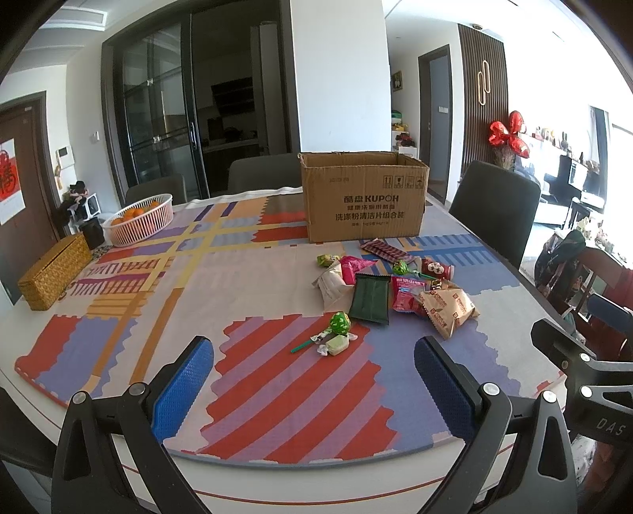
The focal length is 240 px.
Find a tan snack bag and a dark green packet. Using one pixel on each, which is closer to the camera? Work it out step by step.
Tan snack bag: at (449, 307), depth: about 25.8 cm
Dark green packet: at (370, 304), depth: about 30.8 cm
Comparison: 25.8 < 30.8
Answer: tan snack bag
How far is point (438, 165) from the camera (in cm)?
306.2
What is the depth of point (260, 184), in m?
0.911
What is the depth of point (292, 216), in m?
0.593
